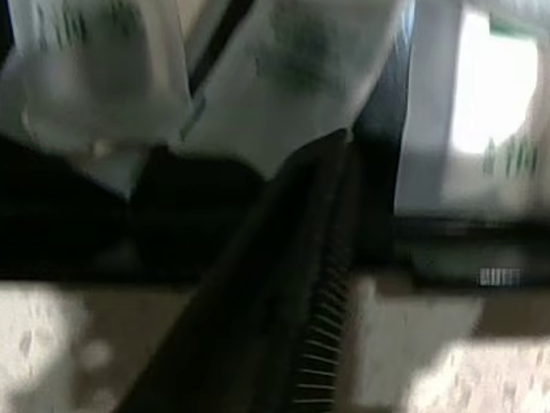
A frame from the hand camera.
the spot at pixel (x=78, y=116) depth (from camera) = 20 centimeters.
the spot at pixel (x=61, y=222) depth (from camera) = 22 centimeters.
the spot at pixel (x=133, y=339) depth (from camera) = 24 centimeters.
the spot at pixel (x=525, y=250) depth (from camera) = 19 centimeters.
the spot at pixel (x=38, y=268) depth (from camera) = 19 centimeters.
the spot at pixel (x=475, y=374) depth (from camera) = 23 centimeters.
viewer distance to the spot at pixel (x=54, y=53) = 20 centimeters.
